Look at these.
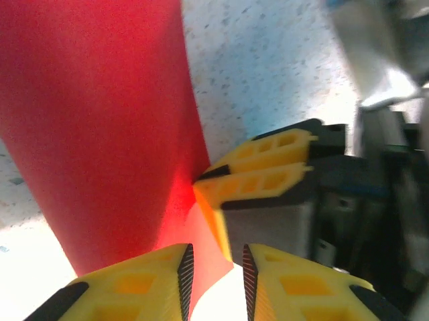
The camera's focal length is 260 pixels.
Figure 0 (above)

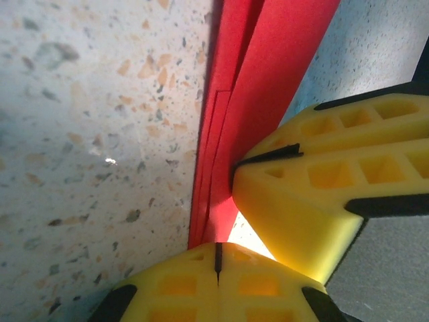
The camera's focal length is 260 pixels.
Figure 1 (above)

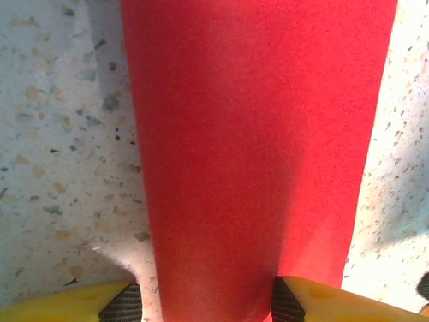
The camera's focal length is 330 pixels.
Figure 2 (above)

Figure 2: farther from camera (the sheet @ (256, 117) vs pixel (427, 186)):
pixel (427, 186)
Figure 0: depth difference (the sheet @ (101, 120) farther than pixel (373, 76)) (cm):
4
